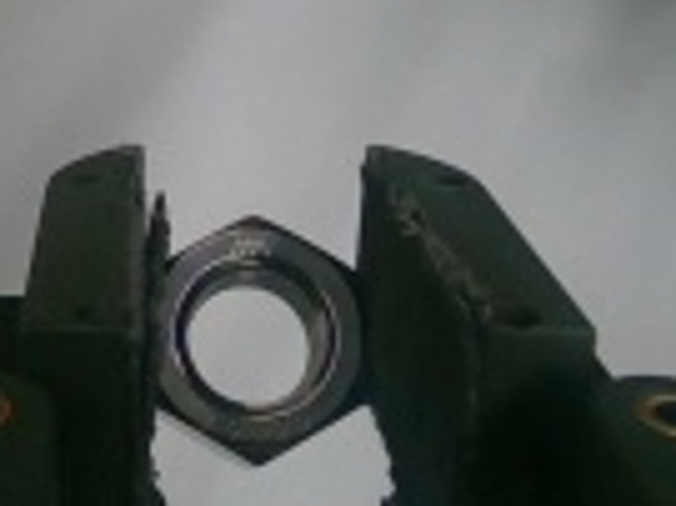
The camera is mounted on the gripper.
Which is the far one, point (122, 242) or point (242, 77)? Use a full sentence.
Between point (122, 242) and point (242, 77), the greater distance from the camera belongs to point (242, 77).
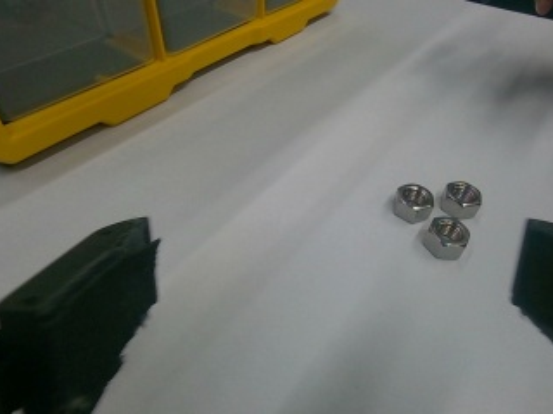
Which is the far one, point (291, 195) or point (166, 23)? Use a full sentence.
Between point (291, 195) and point (166, 23), the greater distance from the camera belongs to point (166, 23).
